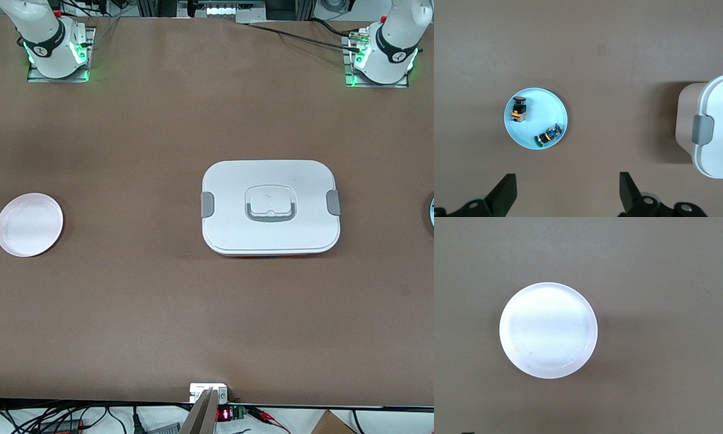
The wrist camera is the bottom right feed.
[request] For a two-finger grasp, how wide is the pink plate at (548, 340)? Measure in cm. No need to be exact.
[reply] Roughly 19 centimeters.
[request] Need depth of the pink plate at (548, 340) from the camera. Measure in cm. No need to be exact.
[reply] About 52 centimeters from the camera.
